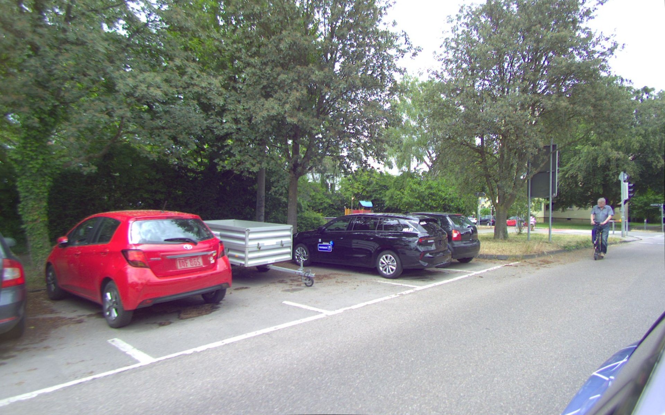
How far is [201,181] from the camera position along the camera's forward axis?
14.2 meters

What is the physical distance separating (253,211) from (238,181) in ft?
4.91

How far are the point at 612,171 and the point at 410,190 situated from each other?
98.2ft

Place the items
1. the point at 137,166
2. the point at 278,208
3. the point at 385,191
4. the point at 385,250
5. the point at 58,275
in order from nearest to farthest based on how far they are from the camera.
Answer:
the point at 58,275 → the point at 385,250 → the point at 137,166 → the point at 278,208 → the point at 385,191

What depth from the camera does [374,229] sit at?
8.07 meters

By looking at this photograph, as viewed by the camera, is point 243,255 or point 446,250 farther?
point 446,250

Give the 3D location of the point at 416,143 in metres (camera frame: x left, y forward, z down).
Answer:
(-6.78, 26.48, -4.50)

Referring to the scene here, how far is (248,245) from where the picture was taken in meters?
6.86

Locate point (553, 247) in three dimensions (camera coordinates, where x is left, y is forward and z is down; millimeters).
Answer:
(-7837, 11957, 1480)

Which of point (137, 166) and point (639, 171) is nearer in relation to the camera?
point (137, 166)

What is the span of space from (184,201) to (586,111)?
1462 cm

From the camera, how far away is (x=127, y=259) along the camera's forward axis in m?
4.47

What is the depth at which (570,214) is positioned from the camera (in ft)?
184

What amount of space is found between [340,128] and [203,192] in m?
7.93

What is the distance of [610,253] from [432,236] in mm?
8493

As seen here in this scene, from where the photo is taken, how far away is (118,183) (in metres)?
13.0

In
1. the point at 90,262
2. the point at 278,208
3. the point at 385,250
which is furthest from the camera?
the point at 278,208

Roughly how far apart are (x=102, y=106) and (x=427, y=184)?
2125cm

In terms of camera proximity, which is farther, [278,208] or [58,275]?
[278,208]

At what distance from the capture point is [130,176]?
571 inches

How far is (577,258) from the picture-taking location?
10577 millimetres

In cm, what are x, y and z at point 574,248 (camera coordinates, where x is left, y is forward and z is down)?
(-914, 1274, 161)

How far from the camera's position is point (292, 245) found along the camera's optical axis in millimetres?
7863
